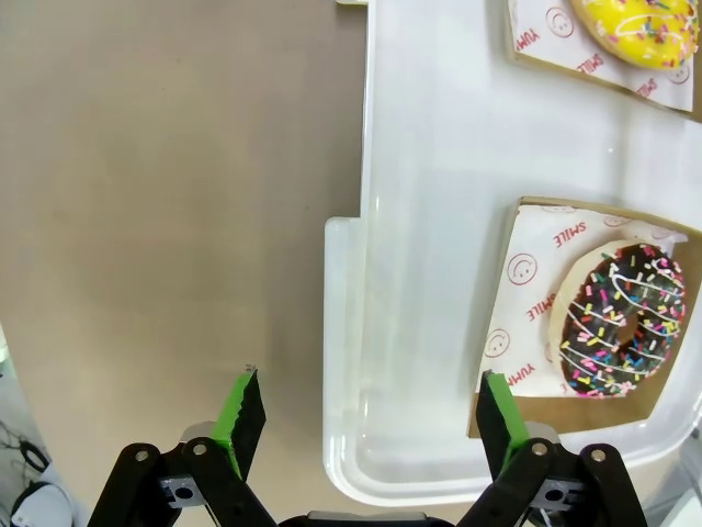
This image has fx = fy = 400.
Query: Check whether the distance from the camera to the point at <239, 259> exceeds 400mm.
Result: nope
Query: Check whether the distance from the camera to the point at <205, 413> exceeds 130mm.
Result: yep
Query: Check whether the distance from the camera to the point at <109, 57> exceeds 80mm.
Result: yep
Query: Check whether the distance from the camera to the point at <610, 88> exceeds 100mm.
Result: yep
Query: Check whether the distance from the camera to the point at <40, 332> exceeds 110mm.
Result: yep
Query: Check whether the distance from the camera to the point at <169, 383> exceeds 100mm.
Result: yep
